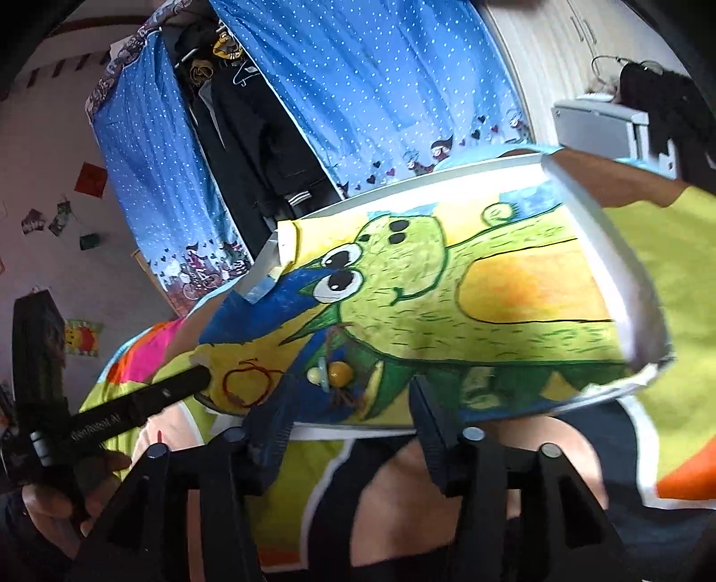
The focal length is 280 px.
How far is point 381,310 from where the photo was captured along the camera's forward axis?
222 mm

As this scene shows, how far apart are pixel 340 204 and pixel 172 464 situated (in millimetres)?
308

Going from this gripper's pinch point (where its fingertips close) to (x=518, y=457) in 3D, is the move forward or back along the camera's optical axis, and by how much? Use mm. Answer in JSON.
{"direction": "back", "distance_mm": 62}

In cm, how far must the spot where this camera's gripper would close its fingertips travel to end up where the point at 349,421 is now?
4.6

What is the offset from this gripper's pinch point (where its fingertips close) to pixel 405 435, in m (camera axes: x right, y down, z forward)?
(0.033, 0.044, 0.034)

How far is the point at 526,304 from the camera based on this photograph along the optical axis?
0.16 m

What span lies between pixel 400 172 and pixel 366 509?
2.737 feet

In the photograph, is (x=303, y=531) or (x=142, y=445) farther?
(x=142, y=445)

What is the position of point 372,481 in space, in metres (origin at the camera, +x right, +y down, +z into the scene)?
(0.012, 0.106, 0.150)

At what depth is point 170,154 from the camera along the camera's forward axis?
73.4 centimetres

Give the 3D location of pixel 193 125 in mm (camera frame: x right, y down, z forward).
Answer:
(-569, -666, 688)

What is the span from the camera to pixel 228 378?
0.788 feet

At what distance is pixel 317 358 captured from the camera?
0.22 meters

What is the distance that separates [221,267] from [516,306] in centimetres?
111.9

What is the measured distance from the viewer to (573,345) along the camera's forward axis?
12.5 cm

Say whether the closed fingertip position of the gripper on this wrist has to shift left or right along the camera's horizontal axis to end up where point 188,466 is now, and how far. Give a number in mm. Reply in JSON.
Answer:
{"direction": "left", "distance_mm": 52}

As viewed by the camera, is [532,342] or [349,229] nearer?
[532,342]

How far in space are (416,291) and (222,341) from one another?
0.628ft

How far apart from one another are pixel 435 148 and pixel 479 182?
20.97 inches

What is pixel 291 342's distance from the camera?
24.7 cm

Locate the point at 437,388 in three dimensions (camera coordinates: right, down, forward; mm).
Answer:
(50, 46, 156)

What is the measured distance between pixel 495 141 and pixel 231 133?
2.712ft

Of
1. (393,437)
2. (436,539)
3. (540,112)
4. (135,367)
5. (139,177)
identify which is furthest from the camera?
(139,177)

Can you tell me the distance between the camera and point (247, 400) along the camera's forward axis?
0.22 metres

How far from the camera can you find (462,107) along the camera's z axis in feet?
1.76

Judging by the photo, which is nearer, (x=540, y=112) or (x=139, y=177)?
(x=540, y=112)

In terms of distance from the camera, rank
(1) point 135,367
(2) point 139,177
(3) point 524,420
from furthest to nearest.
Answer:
(2) point 139,177 > (1) point 135,367 > (3) point 524,420
